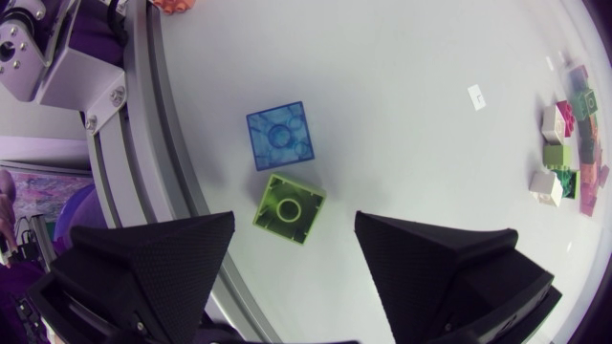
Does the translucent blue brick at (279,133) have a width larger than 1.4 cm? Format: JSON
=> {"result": true}
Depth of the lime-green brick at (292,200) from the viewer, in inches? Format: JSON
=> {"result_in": 4.5}
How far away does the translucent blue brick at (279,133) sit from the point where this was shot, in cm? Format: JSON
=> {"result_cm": 11.4}
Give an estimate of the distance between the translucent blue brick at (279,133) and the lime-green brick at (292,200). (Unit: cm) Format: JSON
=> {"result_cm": 3.6}
